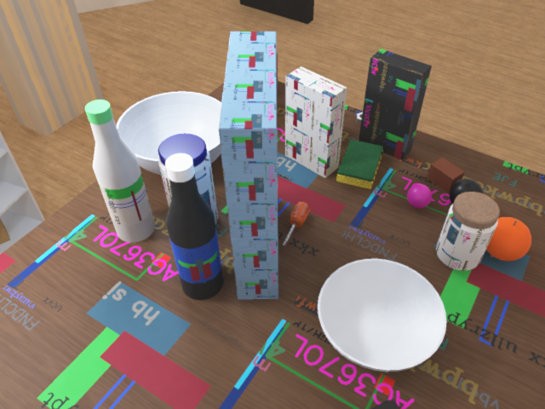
The camera sees the sponge located at <359, 164> at a depth of 34 inches.
The vector from the jar located at <467, 230> to the bottle located at <192, 232> has a length of 15 inches.
In this image, the depth of the bottle located at <192, 232> is roughly 24 inches.
Measured from the camera, the jar located at <467, 230> is 26 inches away.
The camera sees the surface at <353, 144> at a depth of 36 inches.
The distance from the sponge located at <359, 164> to the screwdriver located at <297, 217> is 7 inches.
